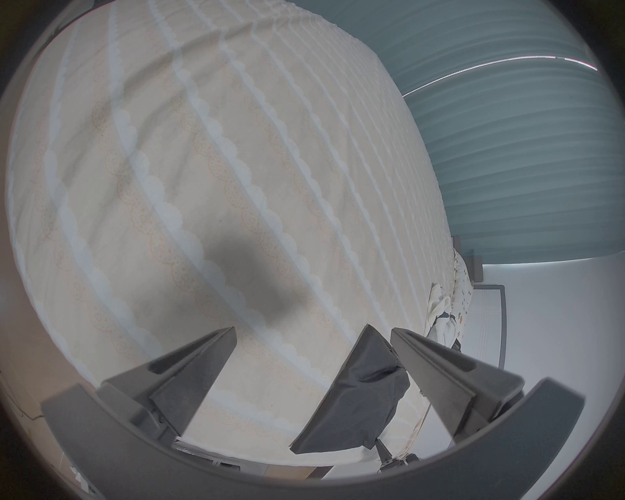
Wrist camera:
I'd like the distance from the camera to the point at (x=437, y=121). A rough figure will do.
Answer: Approx. 34 inches.
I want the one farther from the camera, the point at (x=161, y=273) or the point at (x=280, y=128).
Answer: The point at (x=280, y=128).
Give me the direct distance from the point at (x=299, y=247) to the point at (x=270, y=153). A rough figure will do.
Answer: Approx. 4 inches.
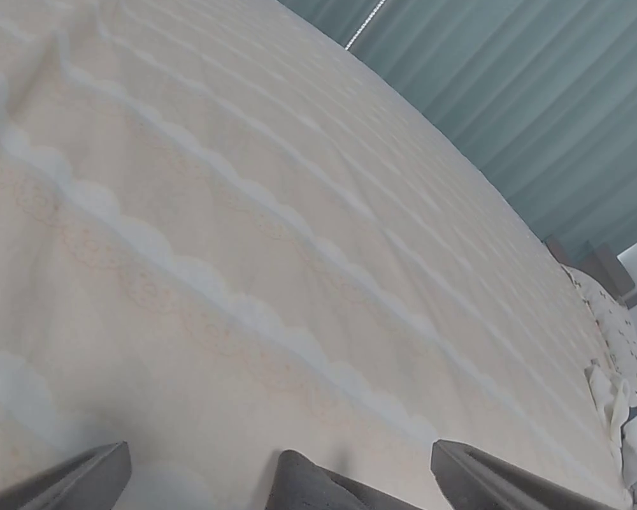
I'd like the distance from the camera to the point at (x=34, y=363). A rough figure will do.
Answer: Approx. 3 inches.
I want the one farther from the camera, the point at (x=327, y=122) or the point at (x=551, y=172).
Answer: The point at (x=551, y=172).
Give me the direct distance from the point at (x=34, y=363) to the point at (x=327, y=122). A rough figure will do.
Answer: Approx. 14 inches.
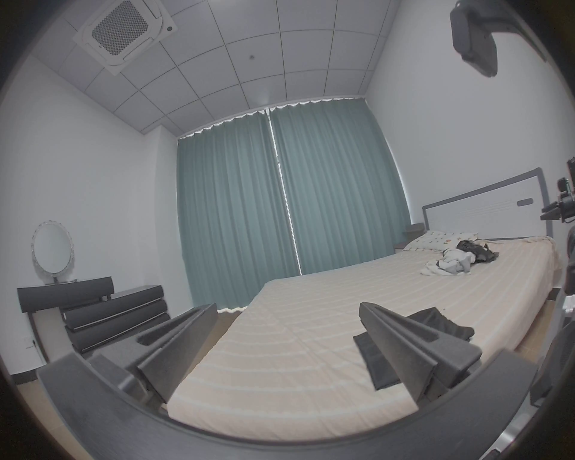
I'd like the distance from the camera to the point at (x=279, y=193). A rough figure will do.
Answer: Approx. 78 inches.
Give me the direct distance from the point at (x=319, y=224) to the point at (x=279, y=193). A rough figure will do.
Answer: Approx. 26 inches.
